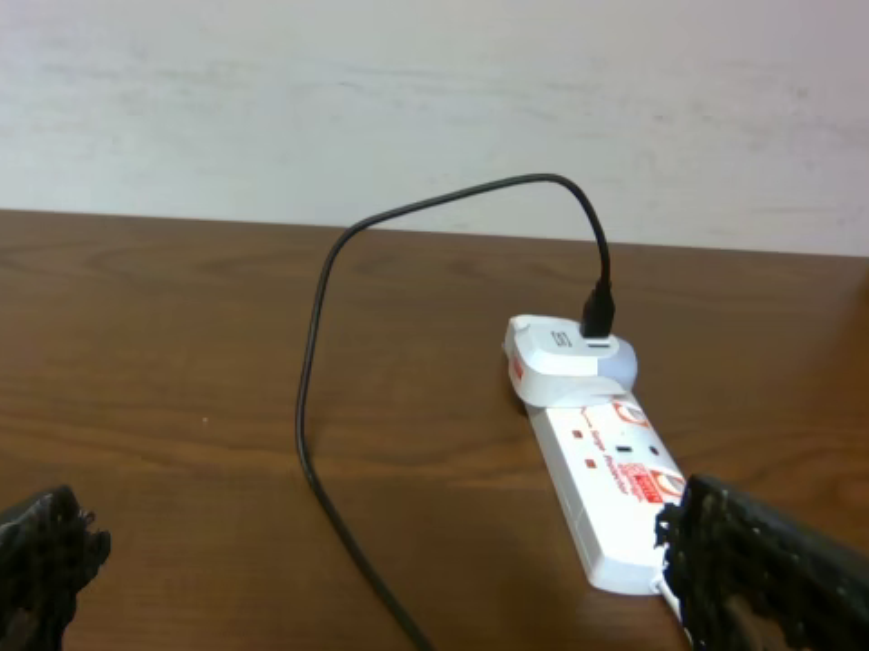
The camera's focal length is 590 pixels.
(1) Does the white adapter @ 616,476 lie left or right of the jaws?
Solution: Right
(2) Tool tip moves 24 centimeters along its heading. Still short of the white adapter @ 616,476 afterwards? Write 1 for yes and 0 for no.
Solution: 0
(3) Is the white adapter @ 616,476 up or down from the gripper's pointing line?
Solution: Down
